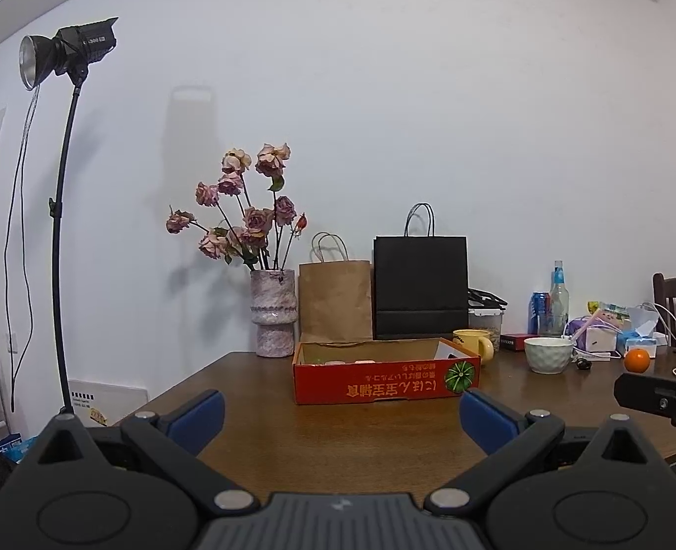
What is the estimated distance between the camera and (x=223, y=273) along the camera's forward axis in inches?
44.13

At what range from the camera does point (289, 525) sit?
50 millimetres

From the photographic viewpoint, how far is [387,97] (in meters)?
1.098

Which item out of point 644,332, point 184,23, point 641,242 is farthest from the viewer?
point 184,23

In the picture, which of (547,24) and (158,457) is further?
(547,24)

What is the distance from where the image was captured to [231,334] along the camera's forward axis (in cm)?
111.8

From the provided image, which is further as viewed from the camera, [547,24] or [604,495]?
[547,24]

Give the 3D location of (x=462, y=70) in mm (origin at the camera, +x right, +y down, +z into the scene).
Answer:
(421, -714, 1086)

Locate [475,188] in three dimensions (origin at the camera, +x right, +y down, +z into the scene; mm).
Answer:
(427, -275, 1080)

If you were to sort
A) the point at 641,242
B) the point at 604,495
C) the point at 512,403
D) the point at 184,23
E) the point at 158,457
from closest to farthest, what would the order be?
the point at 604,495, the point at 158,457, the point at 512,403, the point at 641,242, the point at 184,23

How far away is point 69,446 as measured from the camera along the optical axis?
0.227ft

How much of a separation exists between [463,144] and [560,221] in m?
0.410

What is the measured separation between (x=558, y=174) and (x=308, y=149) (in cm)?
83.6

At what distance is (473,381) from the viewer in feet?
2.003

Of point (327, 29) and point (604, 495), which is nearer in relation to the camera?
point (604, 495)

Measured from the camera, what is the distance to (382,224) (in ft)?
3.590

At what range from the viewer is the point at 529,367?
2.541 ft

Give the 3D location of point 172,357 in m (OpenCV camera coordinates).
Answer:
(-0.554, 0.268, 1.127)

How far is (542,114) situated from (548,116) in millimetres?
23

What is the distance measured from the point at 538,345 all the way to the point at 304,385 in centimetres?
50.0

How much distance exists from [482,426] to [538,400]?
1.806 feet

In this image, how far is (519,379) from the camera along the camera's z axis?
67.8 centimetres

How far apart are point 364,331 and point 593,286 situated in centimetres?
81.8
